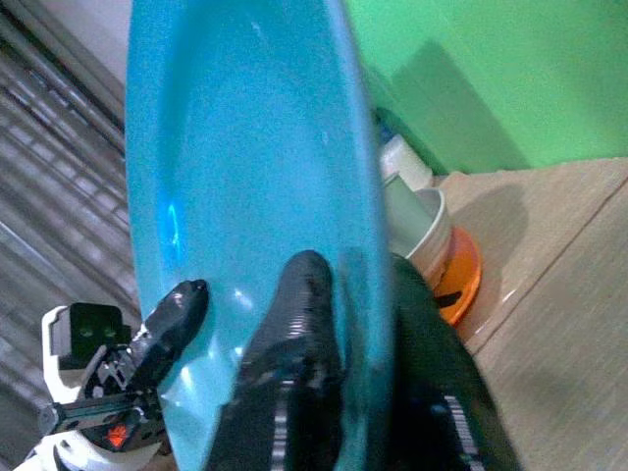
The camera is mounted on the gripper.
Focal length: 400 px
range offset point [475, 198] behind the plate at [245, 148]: 340 mm.
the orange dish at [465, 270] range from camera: 372 mm.
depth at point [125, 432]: 229 mm.
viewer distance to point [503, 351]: 289 mm.
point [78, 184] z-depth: 1122 mm.
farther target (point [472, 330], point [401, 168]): Point [401, 168].
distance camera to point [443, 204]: 380 mm.
